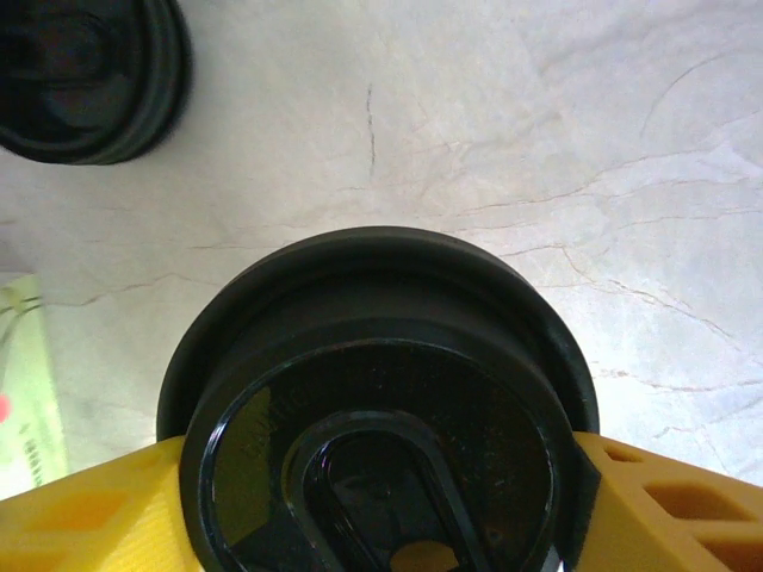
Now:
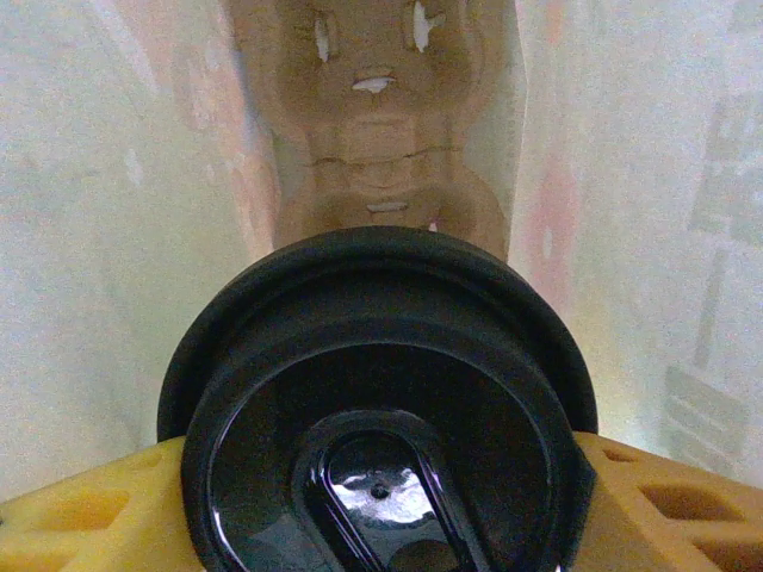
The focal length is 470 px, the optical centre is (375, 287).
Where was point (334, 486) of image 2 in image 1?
moved
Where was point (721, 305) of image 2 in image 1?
hidden
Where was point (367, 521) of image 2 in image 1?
moved
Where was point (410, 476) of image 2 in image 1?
moved
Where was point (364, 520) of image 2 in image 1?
moved
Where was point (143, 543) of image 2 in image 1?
on the gripper
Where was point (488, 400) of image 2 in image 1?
on the gripper
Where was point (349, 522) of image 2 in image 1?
moved
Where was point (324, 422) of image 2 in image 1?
moved
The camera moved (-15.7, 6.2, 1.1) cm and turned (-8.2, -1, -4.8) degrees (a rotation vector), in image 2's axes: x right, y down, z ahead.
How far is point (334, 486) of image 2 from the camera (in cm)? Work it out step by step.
Same point in image 1: it moved, so can't triangulate
Depth by eye ≈ 8.0 cm
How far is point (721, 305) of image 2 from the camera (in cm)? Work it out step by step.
Same point in image 1: hidden, so can't triangulate
Depth by eye ≈ 22.4 cm
